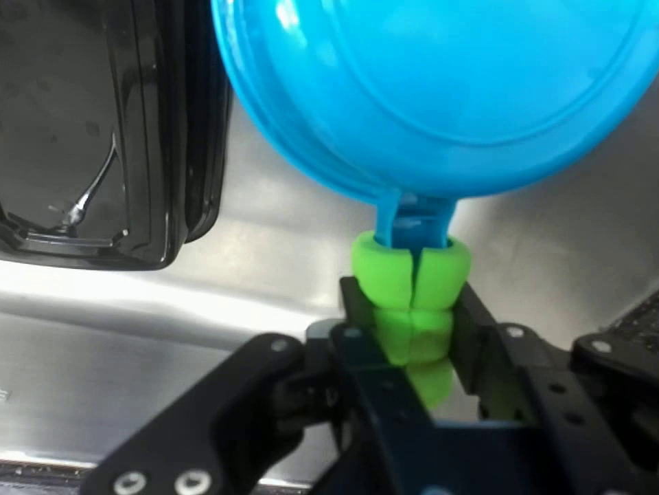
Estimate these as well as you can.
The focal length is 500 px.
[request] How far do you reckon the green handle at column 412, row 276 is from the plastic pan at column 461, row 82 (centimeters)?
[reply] They're about 5.9 cm apart.
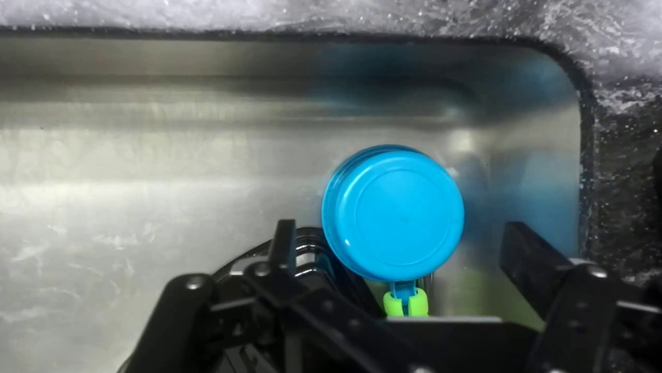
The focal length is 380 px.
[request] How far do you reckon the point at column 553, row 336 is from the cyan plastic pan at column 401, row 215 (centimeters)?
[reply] They're about 20.9 cm apart.
